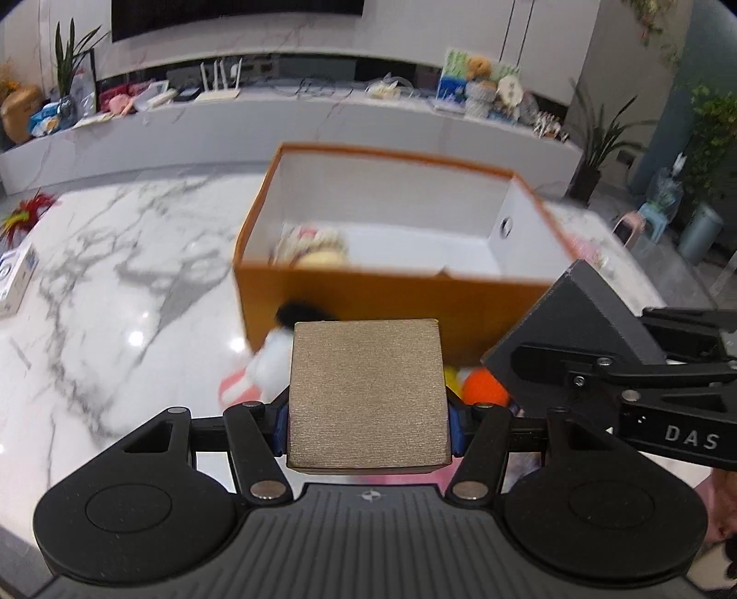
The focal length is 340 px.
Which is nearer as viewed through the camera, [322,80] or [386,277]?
[386,277]

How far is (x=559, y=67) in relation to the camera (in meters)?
1.253

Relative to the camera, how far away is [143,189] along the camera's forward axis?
49.0cm

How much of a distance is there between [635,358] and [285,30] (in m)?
1.724

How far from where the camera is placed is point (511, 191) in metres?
0.386

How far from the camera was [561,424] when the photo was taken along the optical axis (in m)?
0.081

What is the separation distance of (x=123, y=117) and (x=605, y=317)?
6.060ft

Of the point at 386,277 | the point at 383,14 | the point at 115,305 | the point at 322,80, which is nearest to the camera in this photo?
the point at 386,277

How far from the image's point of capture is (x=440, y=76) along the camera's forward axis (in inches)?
54.16

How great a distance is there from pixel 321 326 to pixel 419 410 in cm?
4.8

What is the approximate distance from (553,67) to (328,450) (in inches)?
78.00

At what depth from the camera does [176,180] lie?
0.516 metres

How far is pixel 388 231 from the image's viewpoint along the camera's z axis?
18.06 inches

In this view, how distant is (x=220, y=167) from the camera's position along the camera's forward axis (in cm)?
137.5

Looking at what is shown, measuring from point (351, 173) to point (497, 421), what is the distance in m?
0.365

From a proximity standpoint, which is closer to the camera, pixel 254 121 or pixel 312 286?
pixel 312 286

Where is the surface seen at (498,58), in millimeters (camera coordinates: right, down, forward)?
(635, -1219, 1273)

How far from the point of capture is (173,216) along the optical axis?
0.440 meters

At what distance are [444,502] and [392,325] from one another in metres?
0.079

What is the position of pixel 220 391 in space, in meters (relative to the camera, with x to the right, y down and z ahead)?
(-0.111, 0.063, 0.233)

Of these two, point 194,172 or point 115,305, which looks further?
point 194,172

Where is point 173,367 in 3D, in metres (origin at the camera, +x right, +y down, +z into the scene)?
(-0.186, 0.057, 0.285)

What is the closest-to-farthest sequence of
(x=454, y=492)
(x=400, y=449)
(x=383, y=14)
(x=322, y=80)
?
(x=454, y=492) < (x=400, y=449) < (x=383, y=14) < (x=322, y=80)
